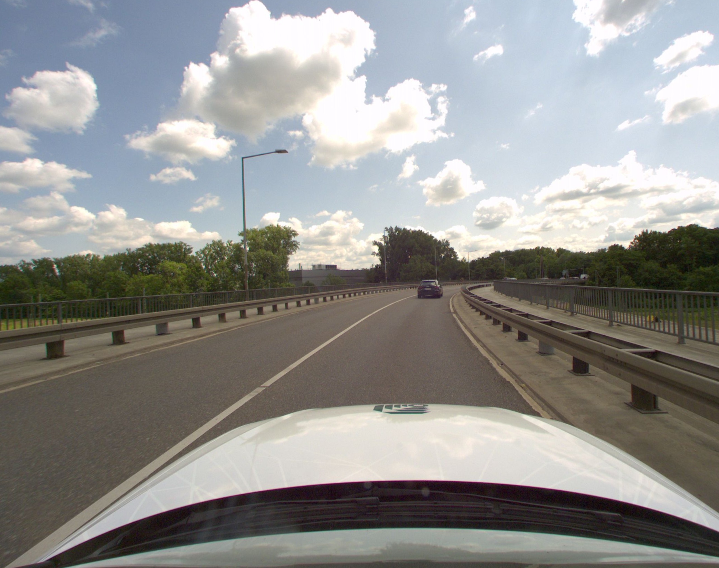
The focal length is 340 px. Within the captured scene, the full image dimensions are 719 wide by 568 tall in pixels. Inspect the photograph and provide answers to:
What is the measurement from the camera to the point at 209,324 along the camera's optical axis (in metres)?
12.2

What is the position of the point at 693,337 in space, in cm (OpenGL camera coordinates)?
(606, -97, -544)

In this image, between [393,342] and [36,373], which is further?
[393,342]

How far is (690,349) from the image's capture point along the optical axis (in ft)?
17.2

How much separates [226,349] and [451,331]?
5.89 m

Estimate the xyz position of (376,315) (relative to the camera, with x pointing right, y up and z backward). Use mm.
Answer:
(780, -1314, -14228)

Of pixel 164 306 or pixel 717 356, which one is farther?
pixel 164 306

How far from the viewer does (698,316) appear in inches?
210

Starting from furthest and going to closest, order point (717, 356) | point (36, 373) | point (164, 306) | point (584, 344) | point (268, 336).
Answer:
point (164, 306), point (268, 336), point (36, 373), point (717, 356), point (584, 344)

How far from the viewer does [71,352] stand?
7631 mm

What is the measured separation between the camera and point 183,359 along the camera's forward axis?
23.2 ft

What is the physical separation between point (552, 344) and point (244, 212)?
18.2m

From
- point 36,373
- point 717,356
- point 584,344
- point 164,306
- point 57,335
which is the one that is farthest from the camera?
point 164,306

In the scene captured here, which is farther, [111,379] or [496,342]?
[496,342]

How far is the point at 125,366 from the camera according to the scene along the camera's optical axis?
21.8 feet

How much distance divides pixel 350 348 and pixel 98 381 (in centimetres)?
425

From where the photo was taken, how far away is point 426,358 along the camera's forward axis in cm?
637

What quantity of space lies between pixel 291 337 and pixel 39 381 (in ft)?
15.5

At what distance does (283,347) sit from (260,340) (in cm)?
124

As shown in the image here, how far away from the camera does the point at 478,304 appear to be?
11.5 m

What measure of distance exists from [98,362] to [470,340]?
7.59m

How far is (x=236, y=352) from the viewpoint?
760 cm

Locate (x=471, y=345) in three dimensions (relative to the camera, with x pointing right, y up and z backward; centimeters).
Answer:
(259, -140, -747)
